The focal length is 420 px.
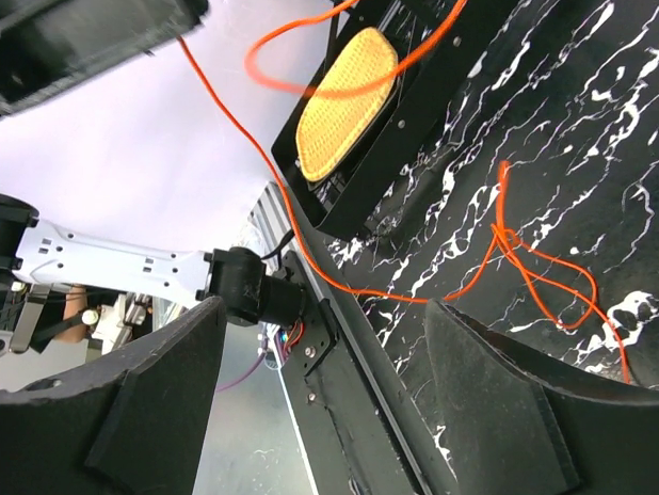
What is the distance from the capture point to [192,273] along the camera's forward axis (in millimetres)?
485

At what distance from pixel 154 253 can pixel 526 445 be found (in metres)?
0.471

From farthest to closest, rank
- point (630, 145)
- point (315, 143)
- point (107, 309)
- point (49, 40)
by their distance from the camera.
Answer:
point (107, 309) > point (315, 143) > point (630, 145) > point (49, 40)

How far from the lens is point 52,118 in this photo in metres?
0.630

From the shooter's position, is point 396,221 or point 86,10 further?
point 396,221

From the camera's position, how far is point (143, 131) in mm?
684

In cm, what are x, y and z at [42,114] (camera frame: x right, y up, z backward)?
(-43.3, 20.0, -62.3)

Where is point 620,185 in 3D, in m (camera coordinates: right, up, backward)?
(0.216, 0.046, -0.307)

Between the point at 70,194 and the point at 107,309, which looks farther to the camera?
the point at 107,309

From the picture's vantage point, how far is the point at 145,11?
0.124 m

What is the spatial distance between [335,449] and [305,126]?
17.93 inches

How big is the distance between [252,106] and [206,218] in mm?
238

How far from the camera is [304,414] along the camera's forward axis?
511 mm

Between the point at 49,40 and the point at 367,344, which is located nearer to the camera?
the point at 49,40

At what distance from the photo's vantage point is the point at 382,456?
40.2 centimetres

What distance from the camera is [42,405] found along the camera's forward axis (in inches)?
2.13

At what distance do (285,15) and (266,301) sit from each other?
0.442m

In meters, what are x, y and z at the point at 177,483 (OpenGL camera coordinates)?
(-0.037, -0.057, -0.100)

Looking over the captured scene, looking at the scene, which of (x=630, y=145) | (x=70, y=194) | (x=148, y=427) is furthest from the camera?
(x=70, y=194)

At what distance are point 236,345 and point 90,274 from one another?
1.036ft

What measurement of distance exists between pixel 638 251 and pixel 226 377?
2.018ft

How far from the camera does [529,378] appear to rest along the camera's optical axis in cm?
7.6

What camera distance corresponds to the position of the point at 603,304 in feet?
0.957
